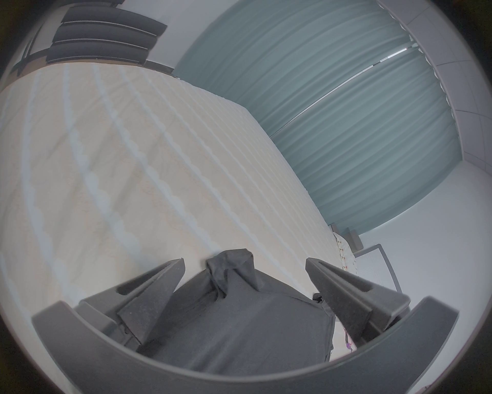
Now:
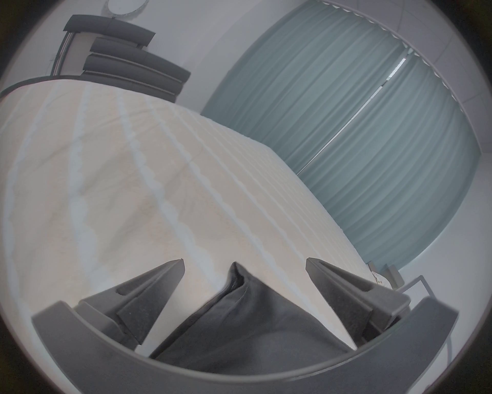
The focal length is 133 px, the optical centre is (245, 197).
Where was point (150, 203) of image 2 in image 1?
[139, 168]
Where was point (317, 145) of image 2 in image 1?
[294, 109]
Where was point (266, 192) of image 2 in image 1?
[231, 154]
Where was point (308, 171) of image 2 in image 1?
[283, 133]
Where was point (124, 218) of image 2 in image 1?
[124, 181]
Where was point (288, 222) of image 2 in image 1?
[247, 180]
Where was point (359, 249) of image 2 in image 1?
[324, 211]
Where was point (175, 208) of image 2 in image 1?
[156, 171]
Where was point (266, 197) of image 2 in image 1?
[230, 158]
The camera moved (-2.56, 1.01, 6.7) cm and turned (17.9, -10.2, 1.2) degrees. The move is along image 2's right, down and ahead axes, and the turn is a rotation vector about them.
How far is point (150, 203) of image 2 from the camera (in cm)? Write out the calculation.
In image 1: (139, 168)
Lens distortion: too large to triangulate
Estimated depth ≈ 11.0 cm
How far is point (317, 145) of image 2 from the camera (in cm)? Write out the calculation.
In image 1: (294, 109)
Lens distortion: too large to triangulate
Estimated depth ≈ 117.7 cm
